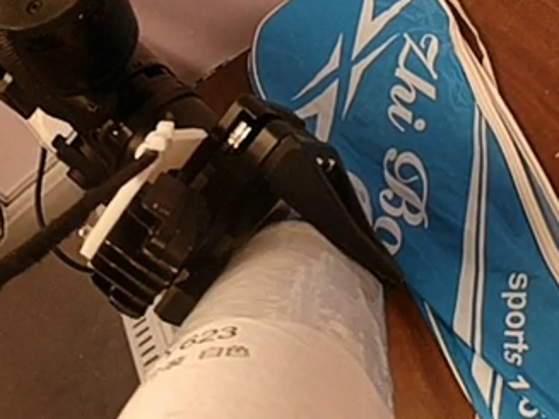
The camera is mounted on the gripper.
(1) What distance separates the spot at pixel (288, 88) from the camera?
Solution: about 602 mm
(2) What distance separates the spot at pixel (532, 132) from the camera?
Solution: about 463 mm
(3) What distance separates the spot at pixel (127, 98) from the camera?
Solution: about 263 mm
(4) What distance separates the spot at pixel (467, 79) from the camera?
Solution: about 499 mm
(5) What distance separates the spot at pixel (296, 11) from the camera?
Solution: about 666 mm
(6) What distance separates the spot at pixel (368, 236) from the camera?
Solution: about 248 mm
